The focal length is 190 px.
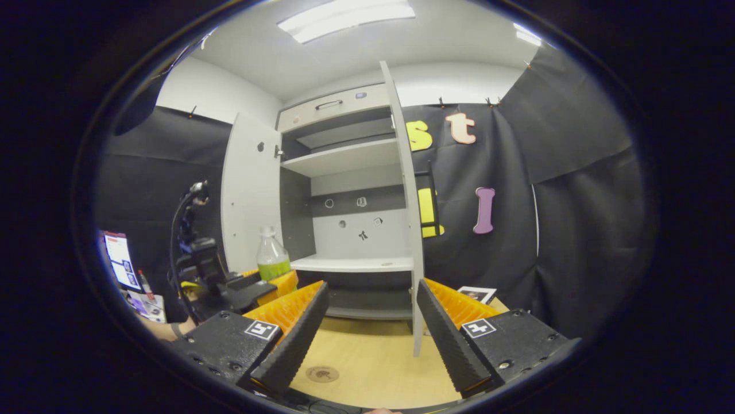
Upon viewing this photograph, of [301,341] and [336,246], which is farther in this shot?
[336,246]

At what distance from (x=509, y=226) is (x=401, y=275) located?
2.383 ft

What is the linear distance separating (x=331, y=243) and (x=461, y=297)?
84.1 cm

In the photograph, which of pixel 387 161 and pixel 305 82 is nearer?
pixel 387 161

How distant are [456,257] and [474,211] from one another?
31.8 centimetres

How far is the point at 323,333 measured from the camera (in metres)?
0.56

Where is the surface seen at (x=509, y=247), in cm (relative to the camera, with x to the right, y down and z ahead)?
(85.1, 24.7, 85.9)

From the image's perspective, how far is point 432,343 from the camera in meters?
0.44

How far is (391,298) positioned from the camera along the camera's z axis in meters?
0.73

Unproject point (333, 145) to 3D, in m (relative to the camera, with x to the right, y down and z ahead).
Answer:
(-0.186, -0.400, 0.918)

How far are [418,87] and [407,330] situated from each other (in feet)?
6.00

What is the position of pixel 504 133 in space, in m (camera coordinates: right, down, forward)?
(0.919, -0.597, 0.886)

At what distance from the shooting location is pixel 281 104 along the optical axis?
176.3 centimetres

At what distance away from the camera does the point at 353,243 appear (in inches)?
34.19

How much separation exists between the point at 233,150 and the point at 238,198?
0.548 ft

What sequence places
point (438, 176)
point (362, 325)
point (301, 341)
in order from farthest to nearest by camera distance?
point (438, 176)
point (362, 325)
point (301, 341)

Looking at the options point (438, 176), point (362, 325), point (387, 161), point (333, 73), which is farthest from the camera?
point (333, 73)

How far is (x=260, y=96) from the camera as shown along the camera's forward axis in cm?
140.7

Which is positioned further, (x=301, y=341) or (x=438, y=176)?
(x=438, y=176)

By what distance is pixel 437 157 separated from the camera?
1016 mm

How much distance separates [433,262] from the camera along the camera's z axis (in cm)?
97.9

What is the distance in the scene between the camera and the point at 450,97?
1069 mm

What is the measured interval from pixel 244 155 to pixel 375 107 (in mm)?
498
